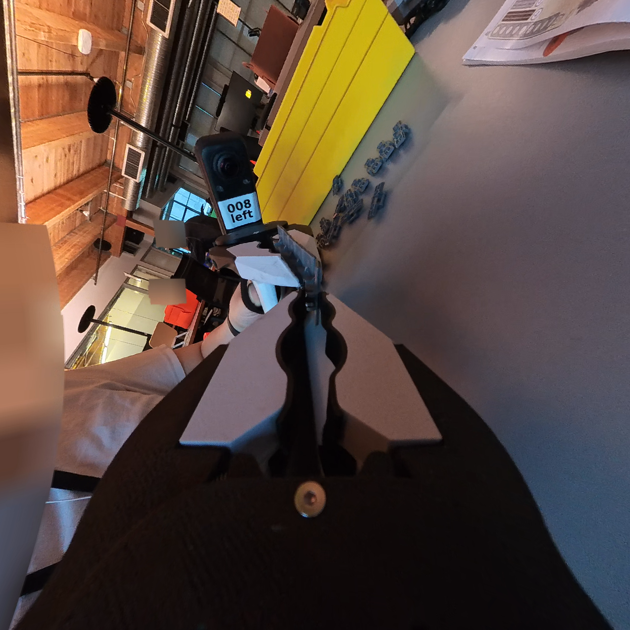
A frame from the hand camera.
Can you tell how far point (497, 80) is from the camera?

0.18 metres.

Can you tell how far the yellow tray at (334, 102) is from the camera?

0.33 metres.

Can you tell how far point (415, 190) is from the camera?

0.22 metres.

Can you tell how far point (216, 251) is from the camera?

0.23 metres.

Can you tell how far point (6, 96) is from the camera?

2.27 metres.

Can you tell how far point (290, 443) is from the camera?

0.22 metres.

